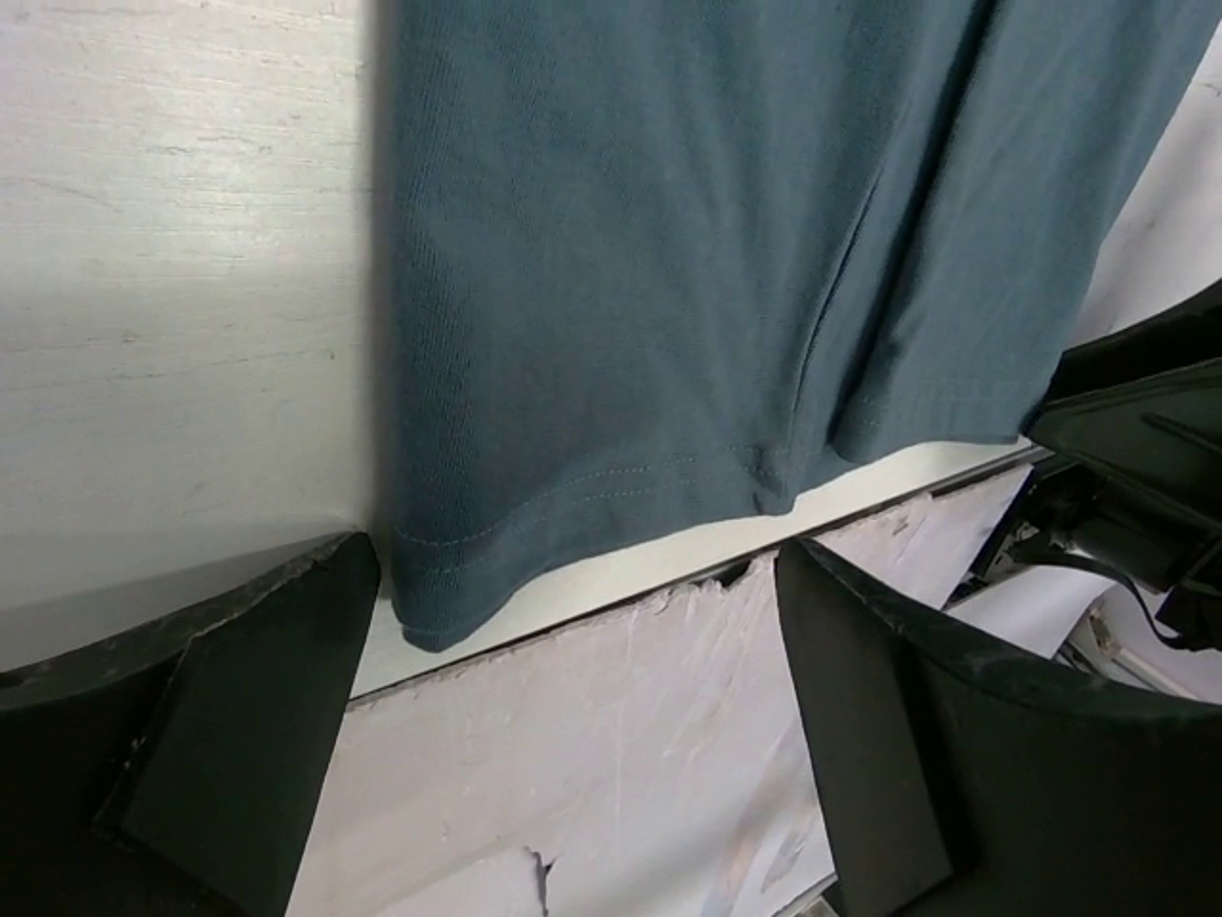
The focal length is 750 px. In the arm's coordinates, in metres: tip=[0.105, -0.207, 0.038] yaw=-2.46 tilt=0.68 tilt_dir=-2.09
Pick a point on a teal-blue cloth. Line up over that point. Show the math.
Teal-blue cloth: pixel (722, 253)
Spot straight below the gripper: (520, 502)
Gap right in the picture: about 0.056 m
Gap up in the picture: about 0.041 m
Picture right, in the arm's axes = (cos(yaw), sin(yaw)) = (cos(-2.46), sin(-2.46)) = (-0.777, -0.630)
Picture up, in the arm's axes = (-sin(yaw), cos(yaw)) = (0.630, -0.777)
Move = gap right * picture right + gap up * picture up = 0.056 * (-0.777, -0.630) + 0.041 * (0.630, -0.777) = (-0.018, -0.067) m
Goal = tip + move = (0.105, -0.207) + (-0.018, -0.067) = (0.087, -0.274) m
Distance to move = sqrt((-0.018)^2 + (-0.067)^2) = 0.069 m
Lined up to begin with (within 0.02 m)? 0.069 >= 0.02, so no
